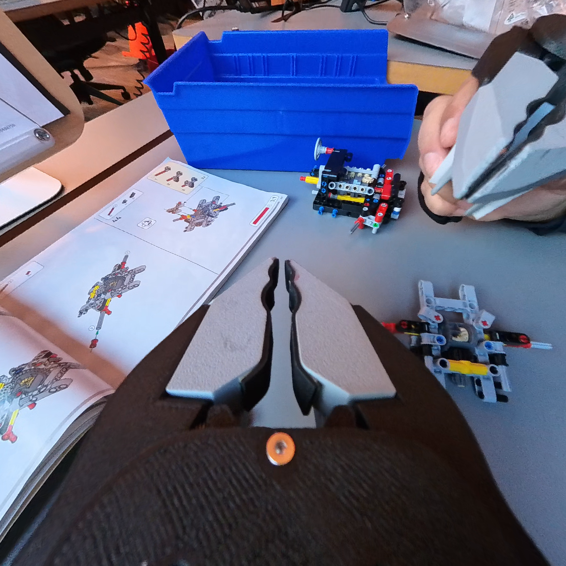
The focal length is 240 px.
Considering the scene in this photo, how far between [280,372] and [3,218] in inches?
14.76

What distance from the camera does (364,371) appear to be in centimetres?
7.0

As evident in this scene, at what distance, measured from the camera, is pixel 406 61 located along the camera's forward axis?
363 millimetres

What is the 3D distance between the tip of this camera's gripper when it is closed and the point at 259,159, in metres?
0.225

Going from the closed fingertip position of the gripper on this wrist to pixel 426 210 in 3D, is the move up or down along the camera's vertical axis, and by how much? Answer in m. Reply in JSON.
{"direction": "up", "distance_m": 0.054}

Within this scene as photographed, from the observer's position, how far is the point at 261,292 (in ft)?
0.336

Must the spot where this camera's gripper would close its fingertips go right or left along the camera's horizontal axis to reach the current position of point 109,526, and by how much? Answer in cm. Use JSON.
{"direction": "left", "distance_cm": 2.9}

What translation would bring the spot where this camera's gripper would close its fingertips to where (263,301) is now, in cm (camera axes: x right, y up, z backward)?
(-0.8, -2.3, 5.4)

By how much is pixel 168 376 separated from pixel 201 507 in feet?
0.113

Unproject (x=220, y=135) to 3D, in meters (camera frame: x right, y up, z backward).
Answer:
(-0.076, 0.182, -0.292)

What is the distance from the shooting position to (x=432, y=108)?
16.5 centimetres

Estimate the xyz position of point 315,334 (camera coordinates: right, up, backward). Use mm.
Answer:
(11, -18, -82)

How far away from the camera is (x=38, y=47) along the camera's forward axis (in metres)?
1.105

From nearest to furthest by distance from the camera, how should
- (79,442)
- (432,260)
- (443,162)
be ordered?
1. (443,162)
2. (79,442)
3. (432,260)

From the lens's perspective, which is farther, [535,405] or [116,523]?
[535,405]

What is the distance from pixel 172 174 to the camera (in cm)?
32.2

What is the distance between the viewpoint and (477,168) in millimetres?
98

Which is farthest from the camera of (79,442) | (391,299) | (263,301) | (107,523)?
(391,299)

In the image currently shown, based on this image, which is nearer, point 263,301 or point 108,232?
point 263,301

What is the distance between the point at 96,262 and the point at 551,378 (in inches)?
15.91

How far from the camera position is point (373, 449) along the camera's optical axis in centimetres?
5.0

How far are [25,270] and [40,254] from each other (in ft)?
0.069

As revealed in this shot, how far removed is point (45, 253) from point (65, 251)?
0.021 m

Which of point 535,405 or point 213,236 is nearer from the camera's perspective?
point 535,405

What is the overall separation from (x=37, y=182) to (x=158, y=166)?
0.163 m

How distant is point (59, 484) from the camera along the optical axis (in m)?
0.149

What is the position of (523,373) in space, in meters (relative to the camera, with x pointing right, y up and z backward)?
(0.181, -0.068, -0.178)
